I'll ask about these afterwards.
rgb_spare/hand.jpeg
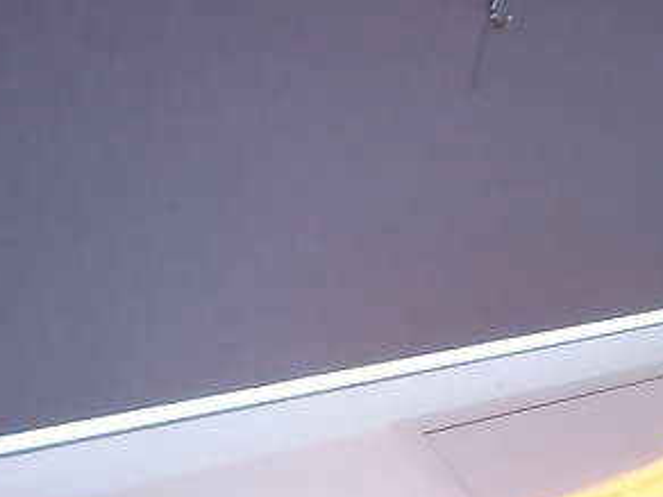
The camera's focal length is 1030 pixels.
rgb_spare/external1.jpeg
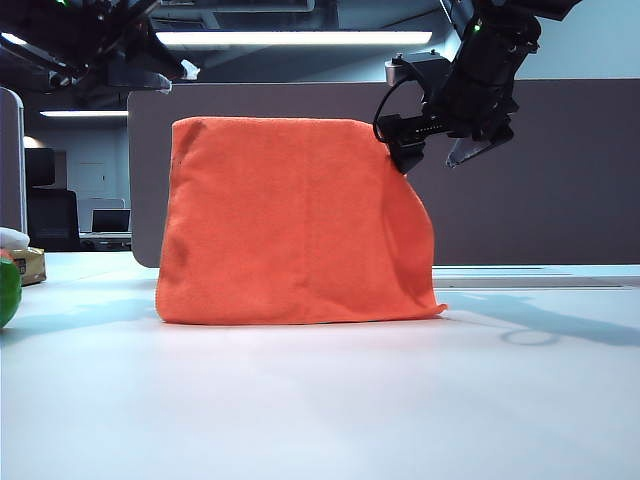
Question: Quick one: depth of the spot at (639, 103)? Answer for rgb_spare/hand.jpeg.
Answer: 20.0 inches

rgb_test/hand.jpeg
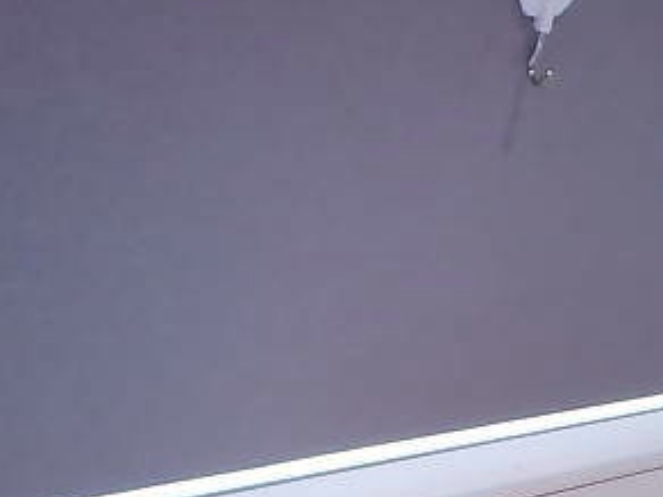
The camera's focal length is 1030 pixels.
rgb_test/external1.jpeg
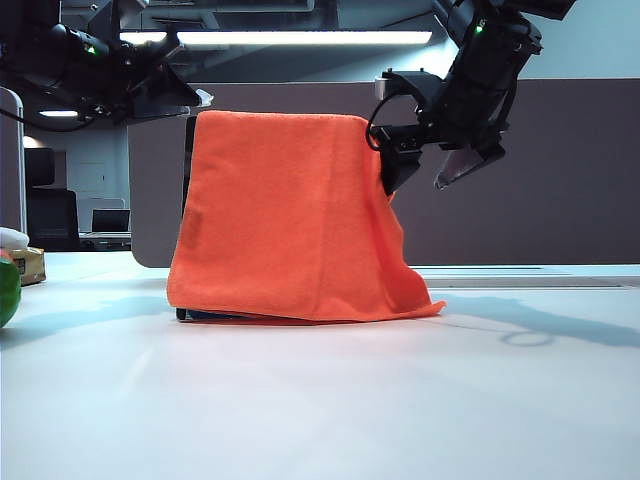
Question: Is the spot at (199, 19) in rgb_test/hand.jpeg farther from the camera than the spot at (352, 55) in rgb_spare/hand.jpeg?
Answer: No

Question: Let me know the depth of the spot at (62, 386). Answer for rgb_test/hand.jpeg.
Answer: 15.7 inches

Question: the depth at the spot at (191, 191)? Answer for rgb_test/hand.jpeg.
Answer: 14.8 inches

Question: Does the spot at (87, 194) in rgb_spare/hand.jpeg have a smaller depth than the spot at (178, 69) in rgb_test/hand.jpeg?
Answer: No

